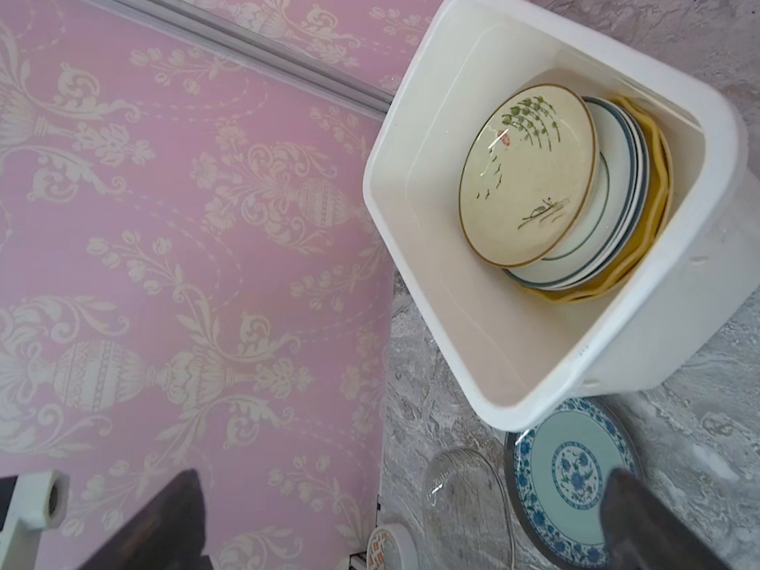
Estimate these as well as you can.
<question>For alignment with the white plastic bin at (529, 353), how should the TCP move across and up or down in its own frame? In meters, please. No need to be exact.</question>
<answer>right: 0.11 m, down: 0.17 m</answer>
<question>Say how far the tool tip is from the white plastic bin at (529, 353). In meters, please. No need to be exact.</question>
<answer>0.31 m</answer>
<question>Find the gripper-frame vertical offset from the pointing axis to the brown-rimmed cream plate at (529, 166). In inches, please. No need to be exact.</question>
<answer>down: 3 in</answer>
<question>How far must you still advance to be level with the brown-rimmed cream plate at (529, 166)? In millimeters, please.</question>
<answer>403 mm</answer>
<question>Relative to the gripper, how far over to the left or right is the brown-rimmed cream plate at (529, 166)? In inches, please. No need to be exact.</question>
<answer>right: 6 in</answer>
